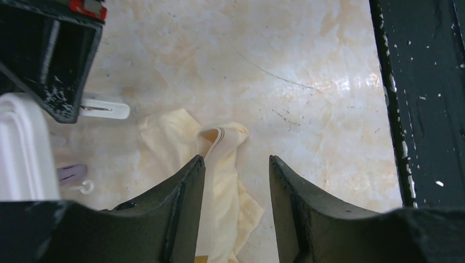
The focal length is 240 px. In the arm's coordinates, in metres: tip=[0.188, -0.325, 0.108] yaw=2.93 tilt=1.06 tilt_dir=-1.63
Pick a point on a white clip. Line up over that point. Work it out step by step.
White clip: at (102, 106)
Going straight down, the gripper lands at: (261, 165)
Offset right in the image ≈ -0.115 m
Offset up in the image ≈ 0.047 m
Image right, in the arm's axes = (cos(yaw), sin(yaw)) = (cos(2.93), sin(2.93)) = (-0.978, 0.210)
Image up, in the arm's axes = (-sin(yaw), cos(yaw)) = (-0.210, -0.978)
Move = offset right · image right + offset up · image up = -0.115 · (-0.978, 0.210) + 0.047 · (-0.210, -0.978) = (0.103, -0.070) m
Target = tip + move = (0.188, -0.325) + (0.103, -0.070) = (0.291, -0.395) m
Length of the move = √(0.103² + (-0.070)²) = 0.125 m
Lined up before the move (within 0.02 m)? 0.125 ≥ 0.02, so no
